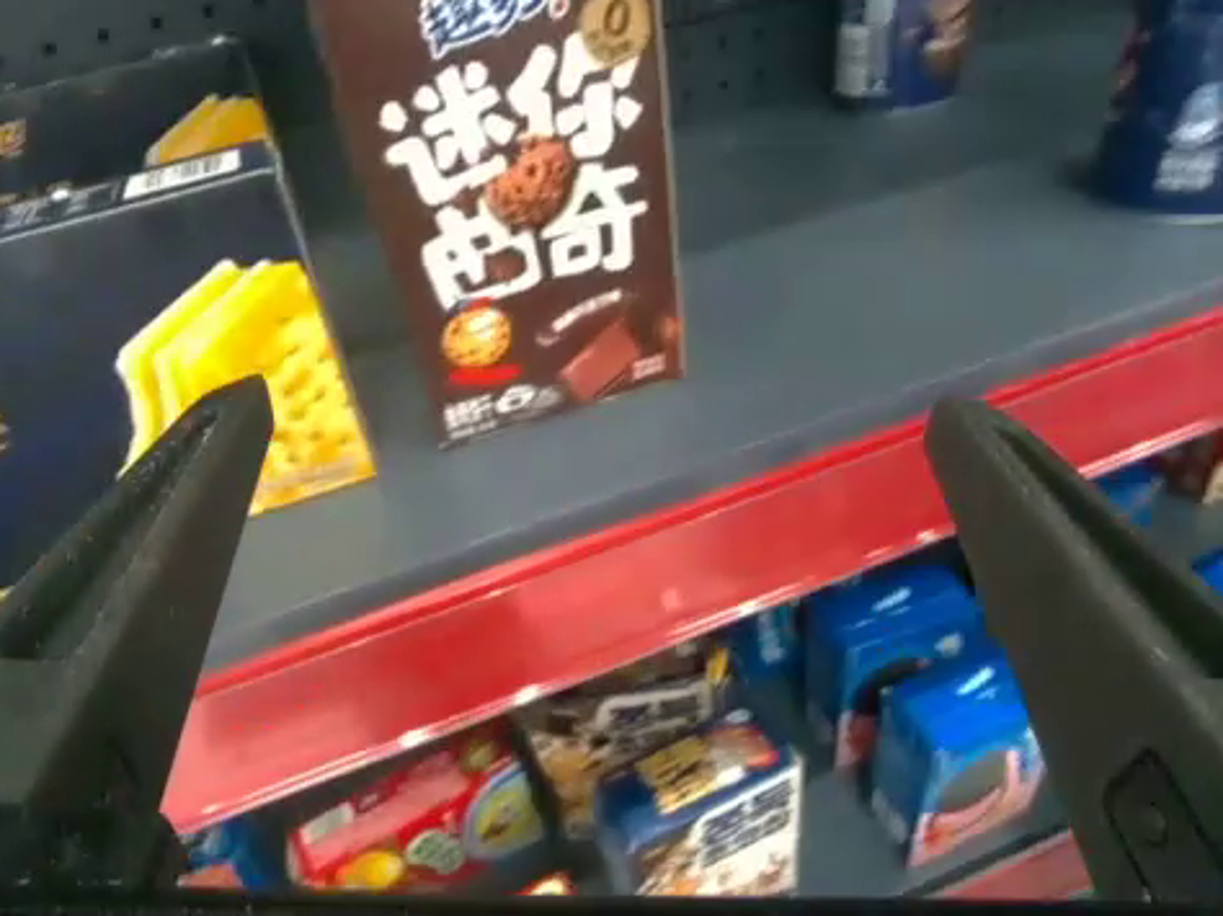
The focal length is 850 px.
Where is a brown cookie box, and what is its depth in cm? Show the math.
Pixel: (519, 207)
Endpoints: (373, 216), (672, 195)
Apparent size = sqrt((672 - 373)^2 + (216 - 195)^2) = 300 px
Actual size ≈ 9.0 cm
Distance = focal length * actual size / apparent size = 850 * 9.0 / 300 = 25.5 cm
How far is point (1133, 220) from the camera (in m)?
0.342
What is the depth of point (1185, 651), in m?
0.079
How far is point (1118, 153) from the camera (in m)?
0.341
